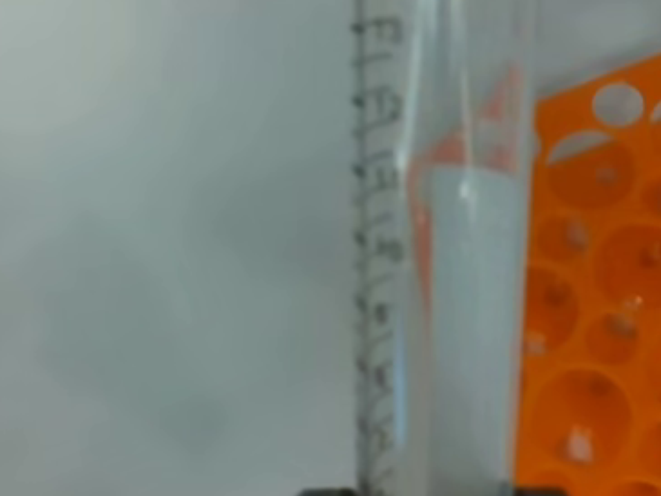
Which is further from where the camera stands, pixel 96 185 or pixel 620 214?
pixel 96 185

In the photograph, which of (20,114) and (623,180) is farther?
(20,114)

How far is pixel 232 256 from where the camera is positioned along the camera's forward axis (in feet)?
1.240

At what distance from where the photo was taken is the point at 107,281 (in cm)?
37.7

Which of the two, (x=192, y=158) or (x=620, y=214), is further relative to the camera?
(x=192, y=158)

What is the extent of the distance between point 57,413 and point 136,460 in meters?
0.031

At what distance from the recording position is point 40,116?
39.9cm

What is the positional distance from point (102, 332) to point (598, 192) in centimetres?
17.0

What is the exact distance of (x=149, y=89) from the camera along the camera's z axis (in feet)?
1.308

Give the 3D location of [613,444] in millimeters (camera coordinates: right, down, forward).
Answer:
(82, 57, 310)

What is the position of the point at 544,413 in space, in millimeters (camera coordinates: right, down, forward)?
(63, 49, 315)

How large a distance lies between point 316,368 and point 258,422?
0.026m

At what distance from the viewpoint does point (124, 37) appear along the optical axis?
407 millimetres

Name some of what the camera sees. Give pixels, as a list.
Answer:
- tube (446,301)

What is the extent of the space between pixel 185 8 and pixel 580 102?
0.157m

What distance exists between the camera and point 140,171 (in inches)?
15.32

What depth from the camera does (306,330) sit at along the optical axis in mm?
370

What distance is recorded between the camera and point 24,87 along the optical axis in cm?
40.4
